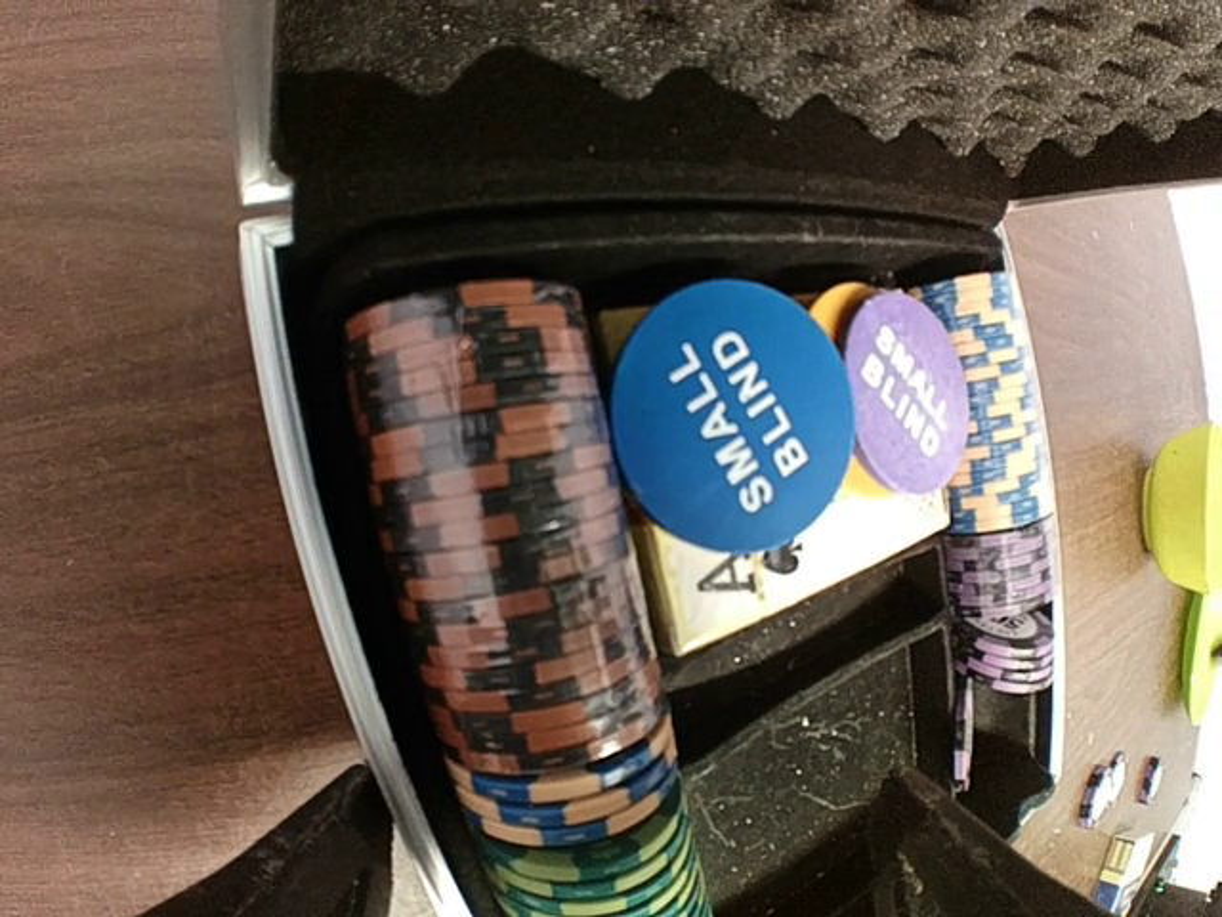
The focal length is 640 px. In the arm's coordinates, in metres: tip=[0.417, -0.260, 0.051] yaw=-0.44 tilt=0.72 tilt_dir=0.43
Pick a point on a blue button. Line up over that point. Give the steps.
Blue button: pixel (732, 400)
Where the gripper would land: (633, 810)
Error right in the image: about 0.017 m
Error up in the image: about 0.067 m
Image right, in the arm's axes = (cos(yaw), sin(yaw)) = (cos(-0.44), sin(-0.44)) = (0.905, -0.426)
Image up, in the arm's axes = (-sin(yaw), cos(yaw)) = (0.426, 0.905)
Move = error right * image right + error up * image up = 0.017 * (0.905, -0.426) + 0.067 * (0.426, 0.905) = (0.044, 0.053) m
Target = tip + move = (0.417, -0.260) + (0.044, 0.053) = (0.461, -0.207) m
Length of the move = sqrt(0.044^2 + 0.053^2) = 0.069 m
Lined up before the move (within 0.02 m)? 0.069 >= 0.02, so no
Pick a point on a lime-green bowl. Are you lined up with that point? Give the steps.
Lime-green bowl: pixel (1180, 514)
Where the gripper would land: (633, 810)
Error right in the image: about 0.366 m
Error up in the image: about 0.052 m
Image right, in the arm's axes = (cos(yaw), sin(yaw)) = (cos(-0.44), sin(-0.44)) = (0.905, -0.426)
Image up, in the arm's axes = (-sin(yaw), cos(yaw)) = (0.426, 0.905)
Move = error right * image right + error up * image up = 0.366 * (0.905, -0.426) + 0.052 * (0.426, 0.905) = (0.353, -0.109) m
Target = tip + move = (0.417, -0.260) + (0.353, -0.109) = (0.770, -0.369) m
Length of the move = sqrt(0.353^2 + (-0.109)^2) = 0.369 m
Lined up (within 0.02 m)? 0.369 >= 0.02, so no
